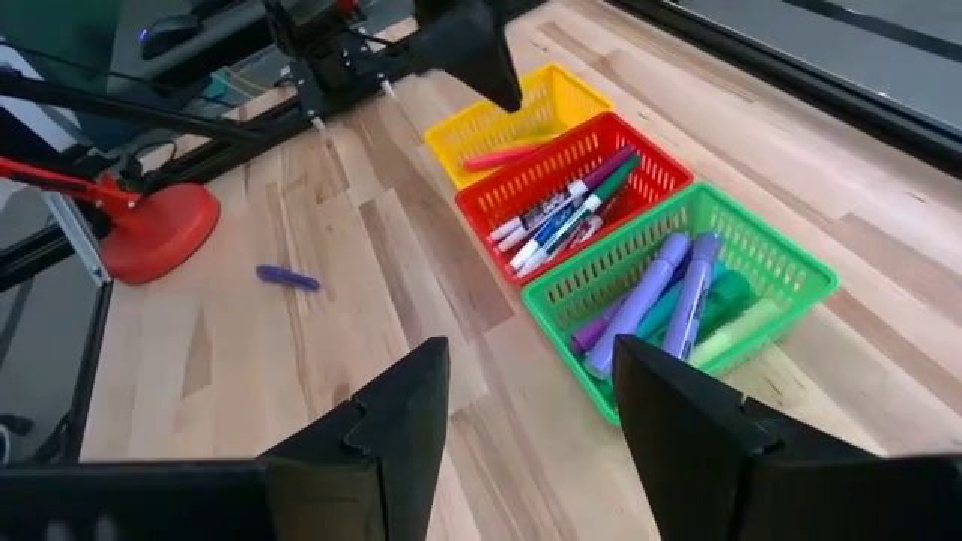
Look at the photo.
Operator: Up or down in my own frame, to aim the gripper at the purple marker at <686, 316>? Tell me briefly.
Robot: Go down.
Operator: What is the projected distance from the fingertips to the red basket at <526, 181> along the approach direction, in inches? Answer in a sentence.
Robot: Along where the gripper points, the separation between its tips and the red basket at <526, 181> is 12.6 inches.
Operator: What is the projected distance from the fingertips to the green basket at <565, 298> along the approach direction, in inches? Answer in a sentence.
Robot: Along where the gripper points, the separation between its tips and the green basket at <565, 298> is 8.6 inches.
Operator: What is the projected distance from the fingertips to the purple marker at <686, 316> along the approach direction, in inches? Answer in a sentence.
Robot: Along where the gripper points, the separation between its tips and the purple marker at <686, 316> is 7.0 inches.
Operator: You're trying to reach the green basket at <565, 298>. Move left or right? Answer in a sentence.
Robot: In the photo, the green basket at <565, 298> is found to the right of the gripper.
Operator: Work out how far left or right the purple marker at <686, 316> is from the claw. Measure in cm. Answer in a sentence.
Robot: Centering the tool tip on the purple marker at <686, 316> calls for a sideways translation of 11.2 centimetres to the right.
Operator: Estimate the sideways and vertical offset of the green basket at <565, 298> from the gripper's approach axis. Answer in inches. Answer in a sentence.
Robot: It's 1.7 inches to the right and 3.3 inches down in the gripper's frame.
